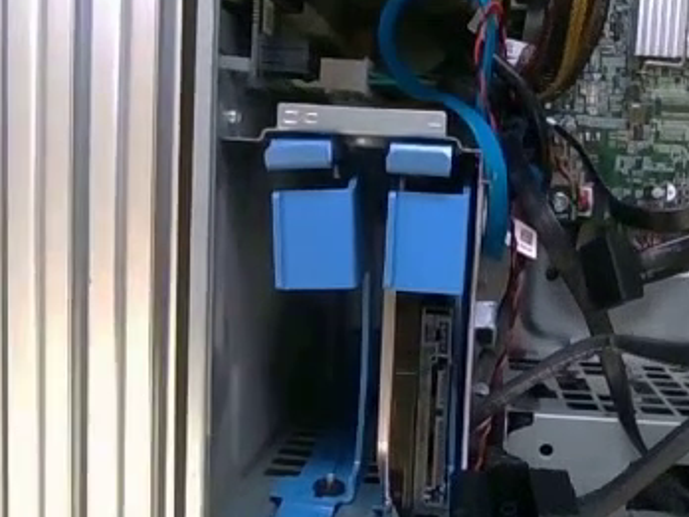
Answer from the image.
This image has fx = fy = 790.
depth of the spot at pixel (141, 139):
0.379 meters
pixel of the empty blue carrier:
(311, 234)
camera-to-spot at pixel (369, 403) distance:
0.254 meters
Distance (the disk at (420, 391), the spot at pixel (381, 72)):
0.110 meters
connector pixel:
(608, 264)
